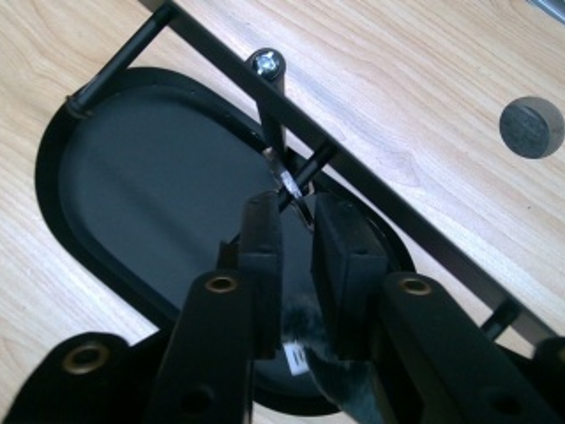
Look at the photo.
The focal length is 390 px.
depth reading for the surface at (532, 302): 29.4 centimeters
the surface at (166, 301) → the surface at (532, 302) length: 27.4 centimeters
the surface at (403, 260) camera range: 28.8 centimeters
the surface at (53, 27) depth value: 30.9 centimeters
